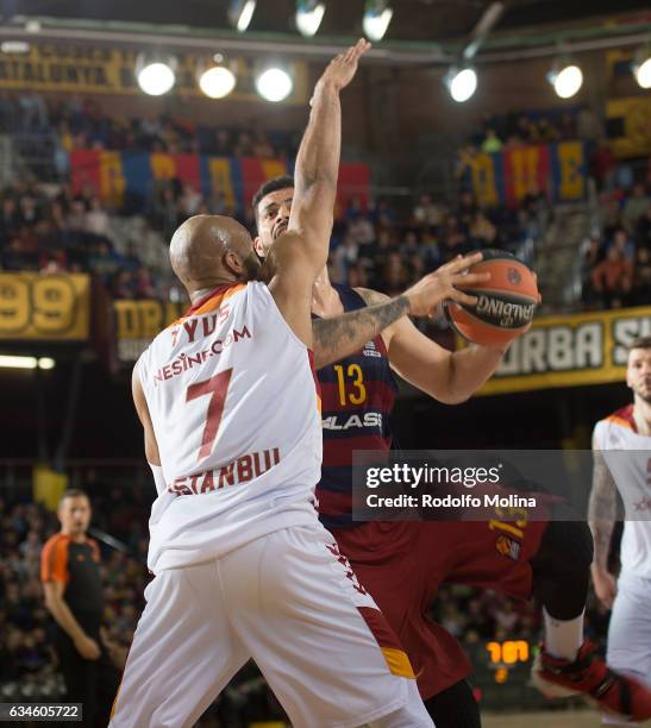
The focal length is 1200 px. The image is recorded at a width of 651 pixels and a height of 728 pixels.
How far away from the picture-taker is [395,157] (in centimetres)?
2366

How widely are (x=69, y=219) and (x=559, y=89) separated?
7.50 meters

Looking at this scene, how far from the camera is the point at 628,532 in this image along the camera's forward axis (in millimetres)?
6902

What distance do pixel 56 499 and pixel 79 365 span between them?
91.6 inches

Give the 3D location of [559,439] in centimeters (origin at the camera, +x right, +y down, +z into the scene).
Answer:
(389, 125, 1995)

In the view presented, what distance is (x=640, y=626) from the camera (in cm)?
655

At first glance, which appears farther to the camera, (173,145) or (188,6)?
(173,145)

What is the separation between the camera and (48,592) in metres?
8.77

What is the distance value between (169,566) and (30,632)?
32.4 feet

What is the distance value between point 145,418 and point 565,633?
7.01ft

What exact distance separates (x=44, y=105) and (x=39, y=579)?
1046 centimetres

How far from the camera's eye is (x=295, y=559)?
144 inches

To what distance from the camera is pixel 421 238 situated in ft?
62.1

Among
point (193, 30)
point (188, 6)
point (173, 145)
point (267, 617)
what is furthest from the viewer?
point (173, 145)

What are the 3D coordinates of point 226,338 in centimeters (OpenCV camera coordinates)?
(-32, -8, 390)

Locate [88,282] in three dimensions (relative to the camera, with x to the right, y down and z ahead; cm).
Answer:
(-313, -108, 1593)

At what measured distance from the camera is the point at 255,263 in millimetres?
4262

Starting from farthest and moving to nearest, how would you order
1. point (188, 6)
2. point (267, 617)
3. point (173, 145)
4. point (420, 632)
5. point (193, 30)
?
point (173, 145)
point (188, 6)
point (193, 30)
point (420, 632)
point (267, 617)

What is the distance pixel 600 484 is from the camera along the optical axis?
694 cm

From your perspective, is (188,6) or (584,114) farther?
(584,114)

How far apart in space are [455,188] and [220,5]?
5.43 m

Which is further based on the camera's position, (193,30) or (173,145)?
(173,145)

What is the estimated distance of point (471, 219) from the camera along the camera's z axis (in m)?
19.2
